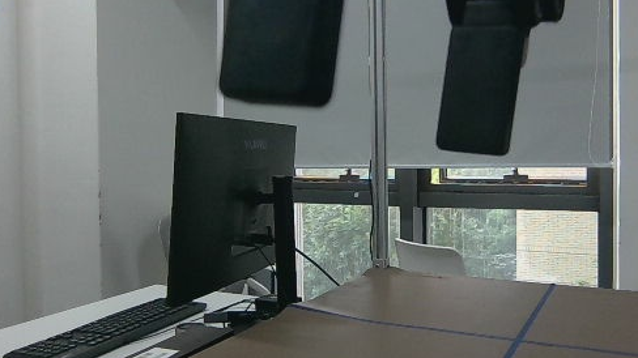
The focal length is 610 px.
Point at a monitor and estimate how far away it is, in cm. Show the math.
Position in the image: (232, 231)
Edge pixels: (232, 282), (241, 120)
Span in the image = sqrt((241 - 232)**2 + (282 - 120)**2) = 162 px
Physical span ~ 31.1 cm
Depth = focal length * physical span / span in the image = 610 * 31.1 / 162 = 117.1 cm
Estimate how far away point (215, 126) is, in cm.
107.8
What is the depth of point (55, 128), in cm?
231.2
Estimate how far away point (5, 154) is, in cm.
231.1
